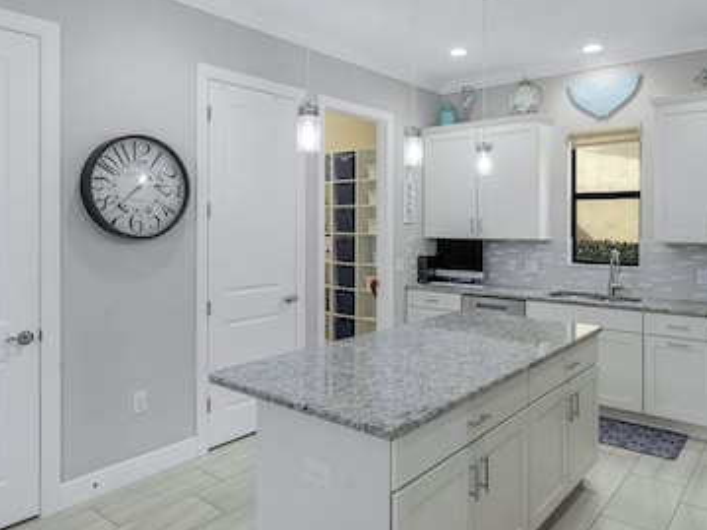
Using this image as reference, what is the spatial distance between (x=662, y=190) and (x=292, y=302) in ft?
9.31

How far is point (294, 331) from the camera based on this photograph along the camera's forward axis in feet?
13.2

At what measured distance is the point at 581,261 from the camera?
4550 millimetres

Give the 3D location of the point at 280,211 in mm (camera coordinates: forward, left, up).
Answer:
(3837, 500, 383)

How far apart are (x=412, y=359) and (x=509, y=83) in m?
3.63

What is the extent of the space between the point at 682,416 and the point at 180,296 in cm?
335

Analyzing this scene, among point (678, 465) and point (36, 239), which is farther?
point (678, 465)

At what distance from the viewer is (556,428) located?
8.16 feet

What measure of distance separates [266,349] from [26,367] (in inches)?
57.8

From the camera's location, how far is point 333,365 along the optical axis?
2.15m

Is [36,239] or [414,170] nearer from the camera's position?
[36,239]

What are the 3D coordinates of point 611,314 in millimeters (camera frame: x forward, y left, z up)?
(3830, -1871, -349)

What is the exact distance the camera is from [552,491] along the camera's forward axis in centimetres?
248

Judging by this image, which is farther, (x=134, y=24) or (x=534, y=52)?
(x=534, y=52)

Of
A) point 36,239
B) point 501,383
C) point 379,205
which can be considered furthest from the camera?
point 379,205

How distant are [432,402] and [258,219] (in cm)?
232

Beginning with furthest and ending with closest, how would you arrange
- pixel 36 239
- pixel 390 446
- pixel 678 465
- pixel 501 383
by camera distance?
pixel 678 465 → pixel 36 239 → pixel 501 383 → pixel 390 446

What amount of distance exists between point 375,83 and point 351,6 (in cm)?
116

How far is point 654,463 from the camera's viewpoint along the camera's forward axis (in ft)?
10.7

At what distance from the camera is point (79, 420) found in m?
2.93

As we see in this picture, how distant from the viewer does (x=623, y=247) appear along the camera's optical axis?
433 centimetres

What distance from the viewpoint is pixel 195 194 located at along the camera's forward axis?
334 cm

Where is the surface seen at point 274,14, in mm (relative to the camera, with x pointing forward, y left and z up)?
(3567, 518, 1678)
